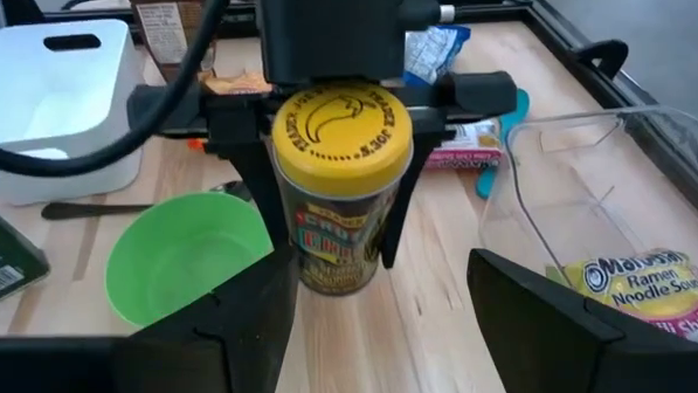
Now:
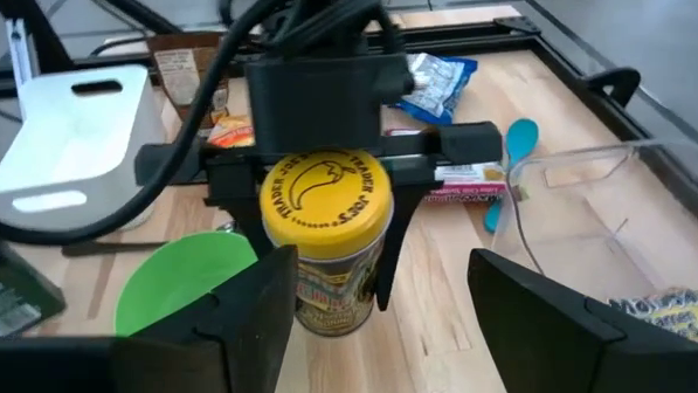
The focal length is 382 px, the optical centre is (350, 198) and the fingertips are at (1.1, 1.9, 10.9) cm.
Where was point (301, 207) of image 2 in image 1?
[319, 140]
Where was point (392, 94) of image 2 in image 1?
[418, 21]
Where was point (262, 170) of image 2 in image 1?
[266, 116]
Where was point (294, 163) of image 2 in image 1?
[308, 98]
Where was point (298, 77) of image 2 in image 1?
out of view
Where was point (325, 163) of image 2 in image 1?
[342, 97]
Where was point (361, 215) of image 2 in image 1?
[384, 149]
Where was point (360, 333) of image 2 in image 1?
[363, 296]
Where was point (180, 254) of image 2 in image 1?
[169, 216]
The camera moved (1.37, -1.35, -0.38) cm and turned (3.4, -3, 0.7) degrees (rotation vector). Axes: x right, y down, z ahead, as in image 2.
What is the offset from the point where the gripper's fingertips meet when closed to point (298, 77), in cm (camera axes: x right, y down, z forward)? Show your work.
Same point in image 1: out of view, so can't triangulate
Estimated depth ≈ 13.1 cm
Right of the camera = (x - centre x) * depth / focal length = (298 - 350) * 13.1 / 382 = -1.8 cm
Down from the camera = (y - centre y) * depth / focal length = (77 - 198) * 13.1 / 382 = -4.1 cm
Offset = (right, down, depth) - fingertips = (-1.8, -4.1, 13.1) - (1.1, 1.9, 10.9) = (-2.9, -6.0, 2.2) cm
If I closed now, would that point be between the fingertips? no
